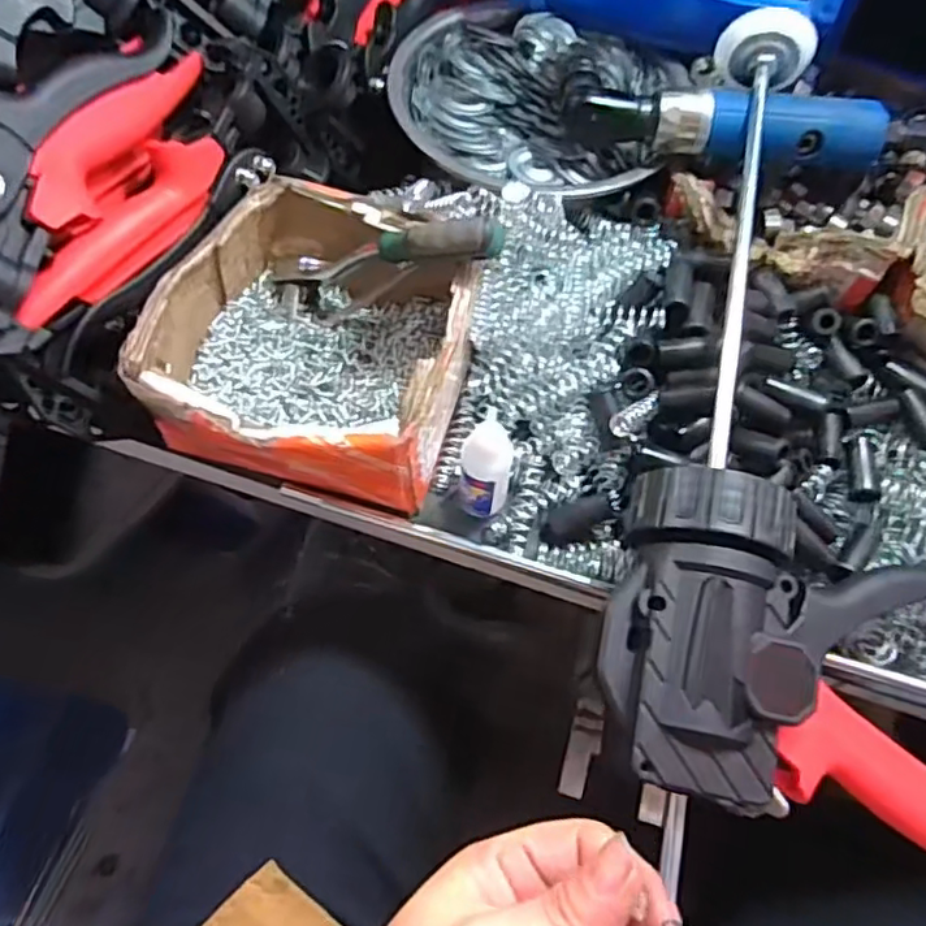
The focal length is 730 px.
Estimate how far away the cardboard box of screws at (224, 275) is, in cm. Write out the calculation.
Edges: (145, 303), (460, 393)
Physical size ≈ 17.5 cm
Apparent size = √((460 - 145)² + (393 - 303)²) = 328 px
Depth = focal length × physical size / apparent size = 730 × 17.5 / 328 = 38.9 cm
